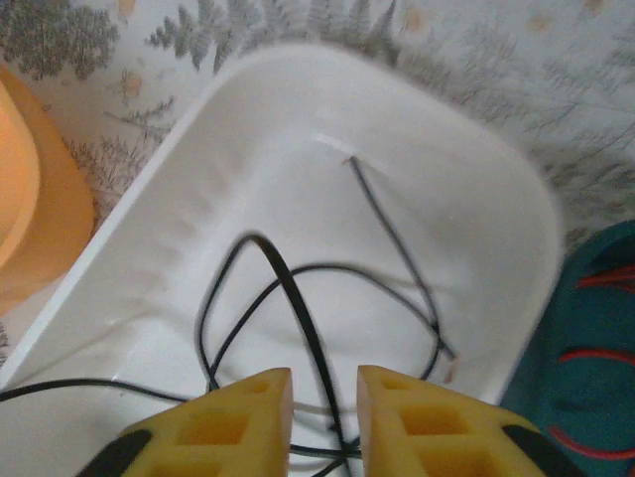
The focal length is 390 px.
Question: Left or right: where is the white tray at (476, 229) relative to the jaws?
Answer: right

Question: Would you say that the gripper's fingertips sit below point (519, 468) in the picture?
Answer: no

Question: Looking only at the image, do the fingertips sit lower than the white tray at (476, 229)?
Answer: yes

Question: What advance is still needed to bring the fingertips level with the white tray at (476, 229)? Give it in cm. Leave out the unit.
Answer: 10.9

